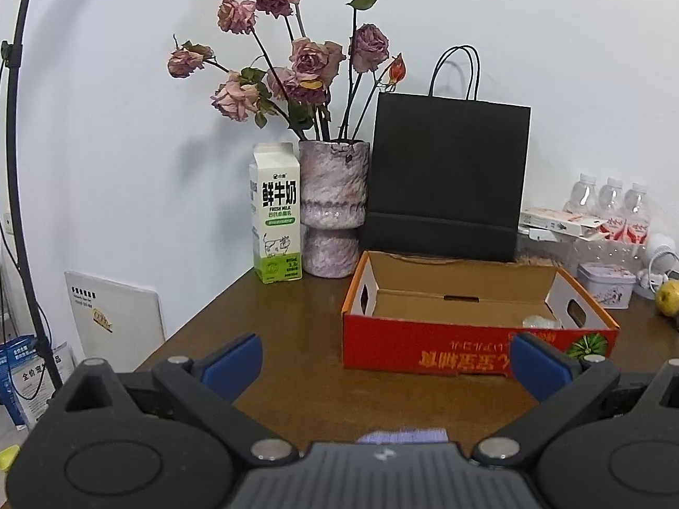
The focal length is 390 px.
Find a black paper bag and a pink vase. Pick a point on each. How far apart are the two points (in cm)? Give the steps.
Black paper bag: at (447, 161), depth ≈ 61.1 cm
Pink vase: at (334, 171), depth ≈ 62.2 cm
Gap across the image ≈ 18.2 cm
Depth gap = 62.2 − 61.1 = 1.1 cm
Distance = √(gap across the image² + depth gap²) = √(18.2² + 1.1²) = 18.2 cm
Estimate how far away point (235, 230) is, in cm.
80.4
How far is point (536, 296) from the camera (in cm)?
62.1
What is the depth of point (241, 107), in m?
0.512
